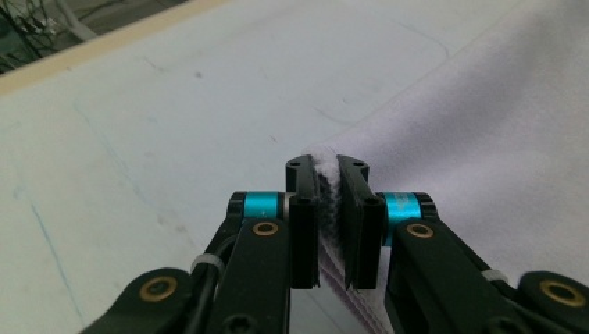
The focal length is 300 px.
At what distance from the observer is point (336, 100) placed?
23.1cm

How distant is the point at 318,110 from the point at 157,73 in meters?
0.15

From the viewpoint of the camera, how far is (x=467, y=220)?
16.6 cm

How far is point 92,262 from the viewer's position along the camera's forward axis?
163mm

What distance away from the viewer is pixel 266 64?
261mm

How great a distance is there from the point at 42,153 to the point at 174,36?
0.518 ft

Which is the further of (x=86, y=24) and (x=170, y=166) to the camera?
(x=86, y=24)

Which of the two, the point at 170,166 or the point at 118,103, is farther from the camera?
the point at 118,103

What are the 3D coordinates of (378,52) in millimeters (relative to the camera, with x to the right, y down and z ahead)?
(74, -101, 265)

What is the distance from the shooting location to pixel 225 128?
218 millimetres

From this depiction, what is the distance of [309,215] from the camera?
0.264ft

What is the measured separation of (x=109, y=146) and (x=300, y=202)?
0.19 m

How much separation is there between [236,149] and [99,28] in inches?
69.98

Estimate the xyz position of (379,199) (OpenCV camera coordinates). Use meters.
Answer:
(0.023, 0.009, 0.082)

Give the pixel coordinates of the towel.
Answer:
(502,159)

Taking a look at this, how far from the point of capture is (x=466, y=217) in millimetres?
167

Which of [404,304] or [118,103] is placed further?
[118,103]

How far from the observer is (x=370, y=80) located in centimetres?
24.4
